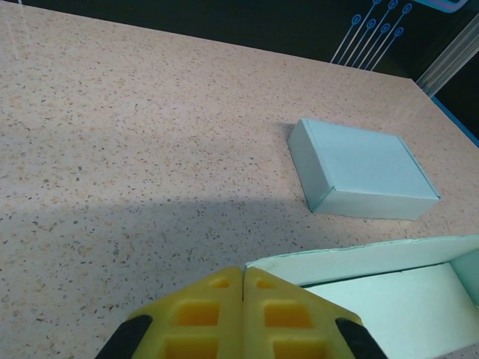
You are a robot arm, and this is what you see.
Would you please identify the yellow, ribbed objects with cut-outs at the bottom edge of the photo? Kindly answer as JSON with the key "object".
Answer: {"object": "gripper fingers"}
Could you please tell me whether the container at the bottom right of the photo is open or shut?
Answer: The container at the bottom right is open.
I'm wondering whether the closed box located at (363, 168) is less wide than 0.12 m. Yes or no?
Answer: no
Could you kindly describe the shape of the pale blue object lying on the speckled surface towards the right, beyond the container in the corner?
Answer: It is a flat rectangular block shape.
